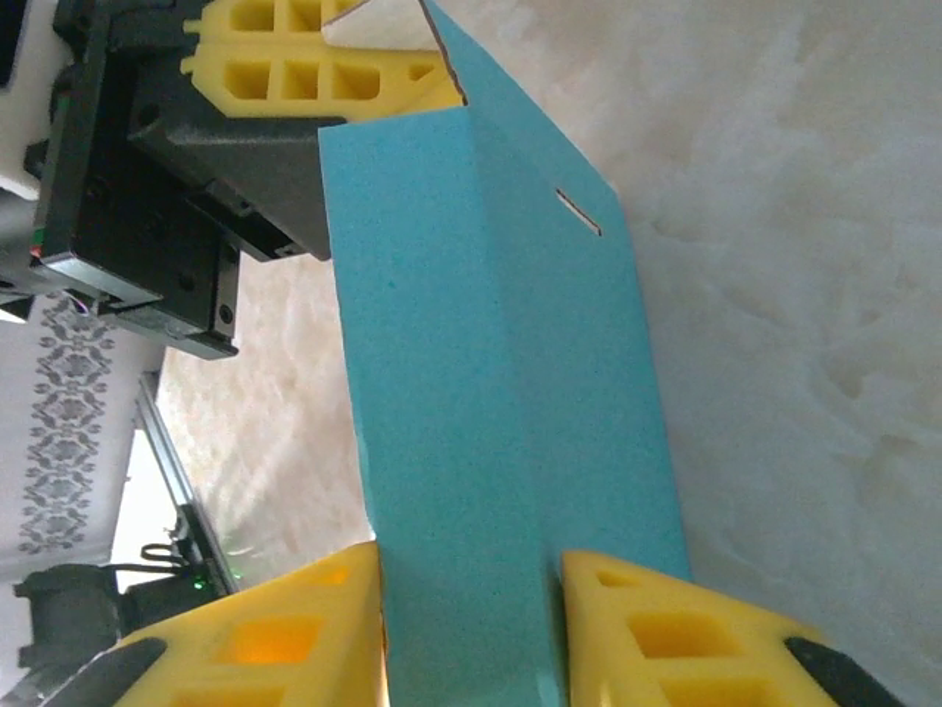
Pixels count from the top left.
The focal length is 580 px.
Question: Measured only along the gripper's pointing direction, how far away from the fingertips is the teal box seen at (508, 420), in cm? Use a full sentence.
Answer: Counting only the direction the gripper points, the teal box seen at (508, 420) is ahead of the jaw tips by 0.5 cm.

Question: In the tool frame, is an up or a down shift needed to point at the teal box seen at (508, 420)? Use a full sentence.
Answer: For pointing at the teal box seen at (508, 420), the required vertical shift in the gripper's own frame is up.

